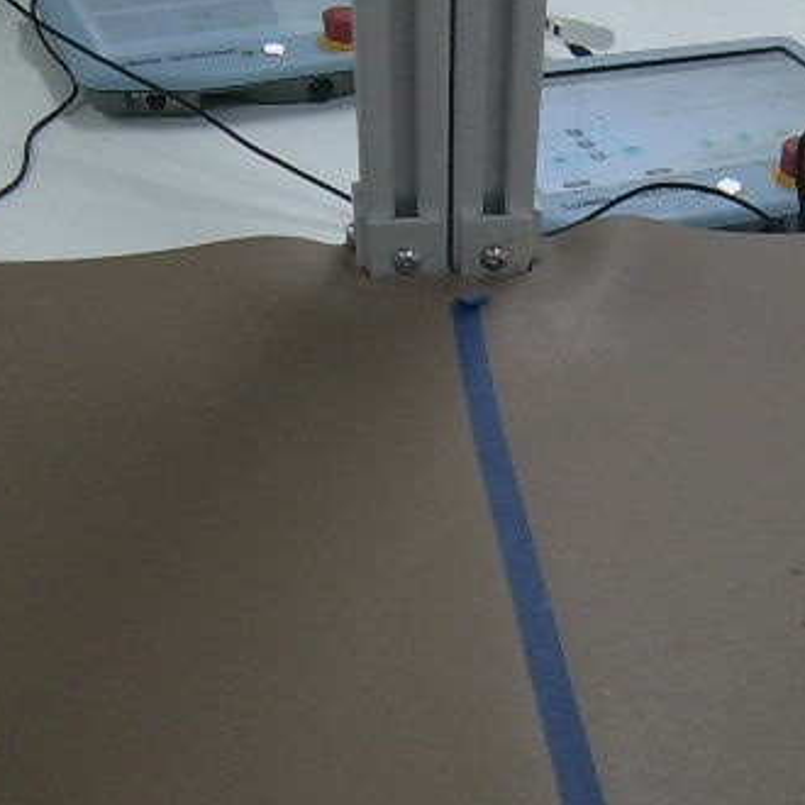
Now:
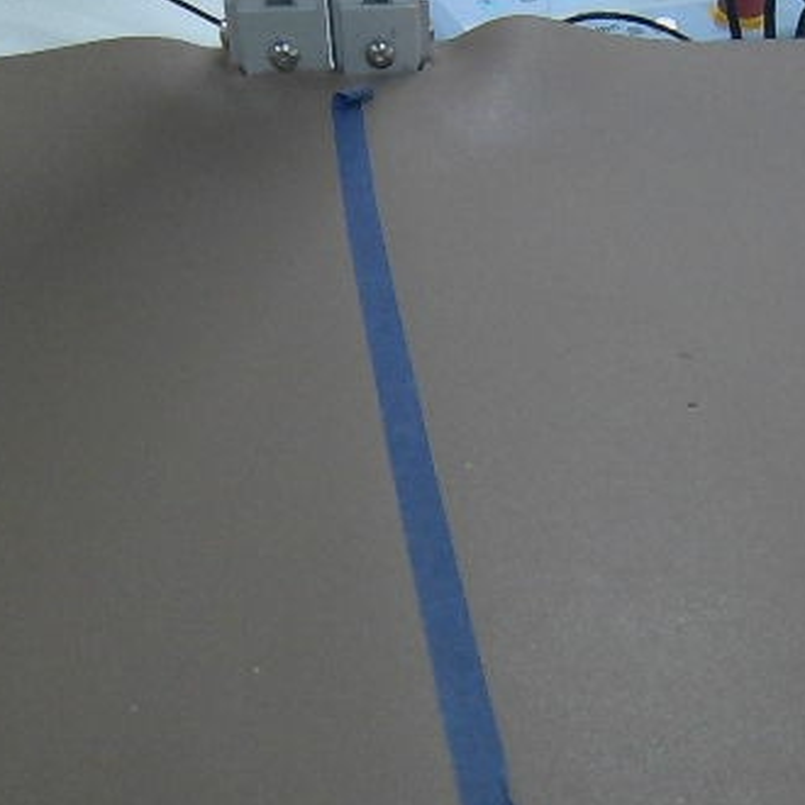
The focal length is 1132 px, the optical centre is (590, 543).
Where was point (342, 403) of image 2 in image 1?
[486, 625]
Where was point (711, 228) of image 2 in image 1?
out of view
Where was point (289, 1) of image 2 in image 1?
[414, 213]
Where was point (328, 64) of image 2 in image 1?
[445, 266]
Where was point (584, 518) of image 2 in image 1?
[717, 747]
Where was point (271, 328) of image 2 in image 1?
[415, 544]
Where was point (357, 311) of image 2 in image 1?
[491, 526]
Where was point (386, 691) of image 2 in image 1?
out of view
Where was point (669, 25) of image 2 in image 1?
[732, 190]
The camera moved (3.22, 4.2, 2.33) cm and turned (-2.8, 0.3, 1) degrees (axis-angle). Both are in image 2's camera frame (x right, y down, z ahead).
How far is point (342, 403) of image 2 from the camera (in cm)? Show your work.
Same point in image 1: (486, 625)
Lens distortion: small
With the camera's turn undone = (486, 625) rotated by (2.8, -0.3, -1) degrees = (481, 571)
Parallax in y = 571 - 403 = 168 px
Pixels from centre = 571 - 543 = 28 px
Depth = (focal length * move down - pixels from centre * move ahead) / parallax = (1132 * 4.2 - 28 * 2.33) / 168 = (4754.4 - 65.24) / 168 = 4689.16 / 168 = 27.9 cm
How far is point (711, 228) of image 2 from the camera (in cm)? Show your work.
Same point in image 1: out of view, so can't triangulate
Depth by eye: about 34.6 cm
